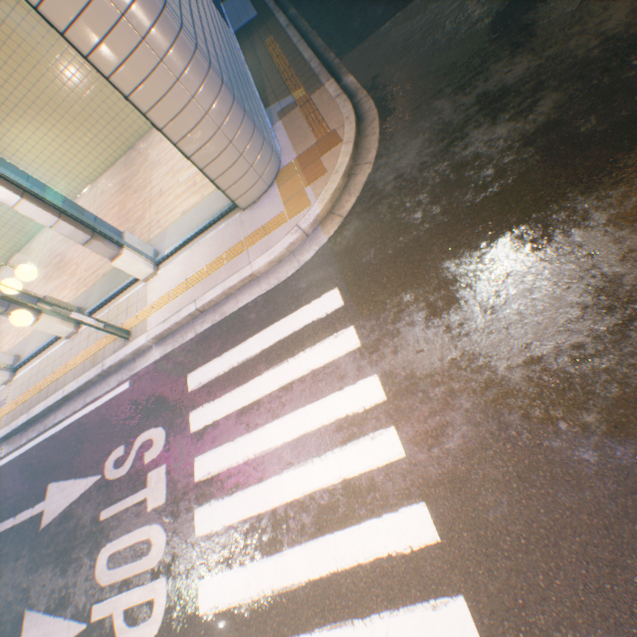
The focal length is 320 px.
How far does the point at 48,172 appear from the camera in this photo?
38.2 ft

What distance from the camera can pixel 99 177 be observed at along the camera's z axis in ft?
40.2

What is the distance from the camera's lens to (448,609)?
9.39ft

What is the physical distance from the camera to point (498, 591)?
108 inches

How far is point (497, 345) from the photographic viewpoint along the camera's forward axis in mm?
3506

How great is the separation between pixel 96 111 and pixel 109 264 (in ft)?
19.4

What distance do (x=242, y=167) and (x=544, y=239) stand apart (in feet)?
16.2

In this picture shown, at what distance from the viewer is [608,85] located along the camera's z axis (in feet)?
13.3

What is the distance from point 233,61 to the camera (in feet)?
25.3

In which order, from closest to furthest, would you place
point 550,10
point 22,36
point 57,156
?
point 550,10 < point 22,36 < point 57,156

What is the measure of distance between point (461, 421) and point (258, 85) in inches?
379

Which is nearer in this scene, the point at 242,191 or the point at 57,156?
the point at 242,191

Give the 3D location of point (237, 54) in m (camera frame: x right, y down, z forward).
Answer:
(-2.38, -7.75, 9.34)

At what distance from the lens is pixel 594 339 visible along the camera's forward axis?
3.11 meters

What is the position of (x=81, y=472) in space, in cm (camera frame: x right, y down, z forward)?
(-461, 299, 618)

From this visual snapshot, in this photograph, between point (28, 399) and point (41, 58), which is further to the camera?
point (41, 58)

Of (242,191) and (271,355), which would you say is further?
(242,191)

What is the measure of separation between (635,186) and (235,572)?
252 inches

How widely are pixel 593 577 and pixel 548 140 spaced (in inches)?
186

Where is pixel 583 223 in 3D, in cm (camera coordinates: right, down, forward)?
(297, -106, 356)

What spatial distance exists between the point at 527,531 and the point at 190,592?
4.09 meters

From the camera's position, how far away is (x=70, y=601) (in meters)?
5.05

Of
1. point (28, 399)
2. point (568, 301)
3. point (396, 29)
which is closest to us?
point (568, 301)
